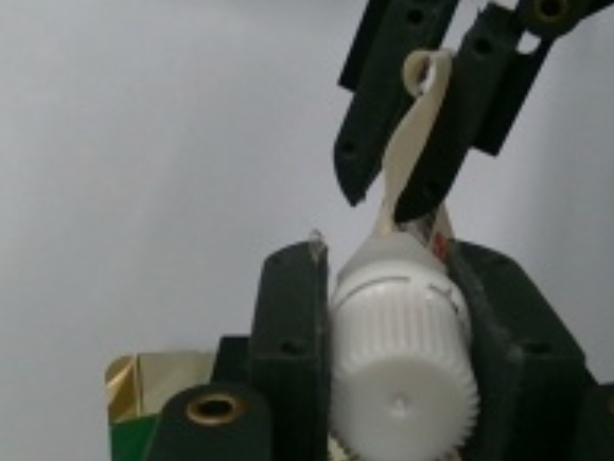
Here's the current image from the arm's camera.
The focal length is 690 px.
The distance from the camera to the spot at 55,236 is 0.334 m.
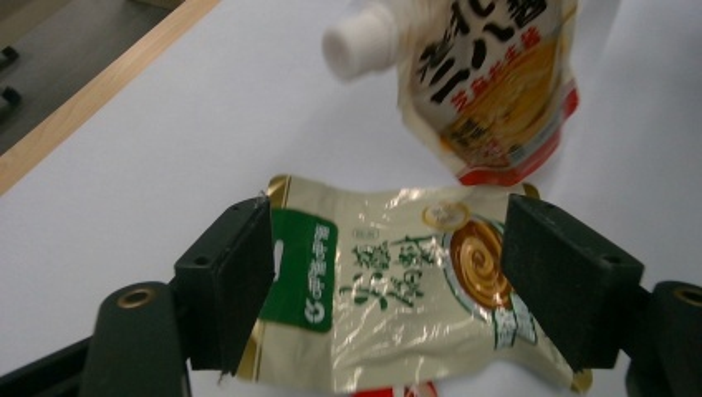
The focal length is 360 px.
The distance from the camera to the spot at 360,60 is 0.102 m.
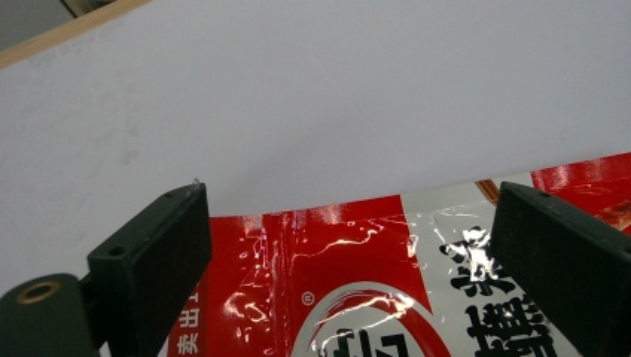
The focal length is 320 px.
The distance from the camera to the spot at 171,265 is 0.072 m.
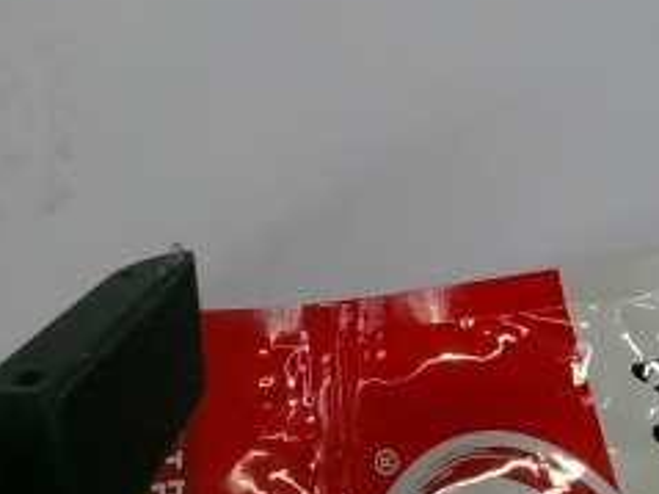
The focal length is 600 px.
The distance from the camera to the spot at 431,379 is 0.139 m.
